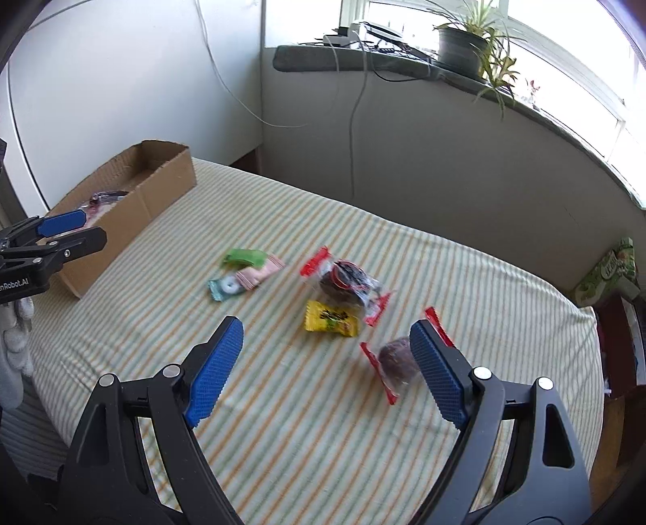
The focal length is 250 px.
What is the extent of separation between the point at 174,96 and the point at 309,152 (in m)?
0.403

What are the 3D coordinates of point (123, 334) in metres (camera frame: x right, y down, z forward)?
(-0.193, 0.076, 0.173)

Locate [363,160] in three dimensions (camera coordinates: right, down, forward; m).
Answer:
(0.103, -0.244, 0.606)

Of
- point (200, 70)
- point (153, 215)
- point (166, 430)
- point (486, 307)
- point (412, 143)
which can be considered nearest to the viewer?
point (166, 430)

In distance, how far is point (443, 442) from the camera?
0.136 m

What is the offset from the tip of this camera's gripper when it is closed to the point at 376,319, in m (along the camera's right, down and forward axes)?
(0.041, 0.015, 0.062)

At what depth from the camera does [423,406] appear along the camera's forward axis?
0.159 meters

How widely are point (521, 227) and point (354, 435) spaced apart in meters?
0.658

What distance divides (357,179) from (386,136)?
0.499 feet

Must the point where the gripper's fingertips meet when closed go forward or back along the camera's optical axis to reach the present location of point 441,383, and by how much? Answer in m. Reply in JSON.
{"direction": "back", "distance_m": 0.056}

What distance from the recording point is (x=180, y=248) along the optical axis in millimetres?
252

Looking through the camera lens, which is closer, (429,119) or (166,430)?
(166,430)

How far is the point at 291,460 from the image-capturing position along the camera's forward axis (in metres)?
0.130

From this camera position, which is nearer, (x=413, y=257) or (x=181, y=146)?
(x=413, y=257)

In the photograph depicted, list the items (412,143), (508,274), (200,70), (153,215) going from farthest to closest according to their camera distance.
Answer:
(412,143) > (200,70) > (153,215) > (508,274)

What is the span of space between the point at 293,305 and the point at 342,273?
0.053 metres

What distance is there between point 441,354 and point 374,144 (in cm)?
58.1

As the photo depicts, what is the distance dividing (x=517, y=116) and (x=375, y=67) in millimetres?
338

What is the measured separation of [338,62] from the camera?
45.5 cm

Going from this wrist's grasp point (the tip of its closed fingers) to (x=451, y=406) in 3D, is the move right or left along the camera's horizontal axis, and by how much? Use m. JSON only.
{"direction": "right", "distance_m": 0.041}

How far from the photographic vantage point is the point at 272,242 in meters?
0.267

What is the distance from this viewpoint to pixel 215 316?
0.671 ft

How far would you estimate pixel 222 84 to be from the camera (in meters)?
0.459

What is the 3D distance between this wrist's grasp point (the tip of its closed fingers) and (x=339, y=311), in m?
0.084

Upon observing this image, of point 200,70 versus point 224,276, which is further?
point 200,70

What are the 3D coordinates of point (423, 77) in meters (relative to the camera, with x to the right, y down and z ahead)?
(0.214, -0.381, 0.402)

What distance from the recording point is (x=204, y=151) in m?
0.519
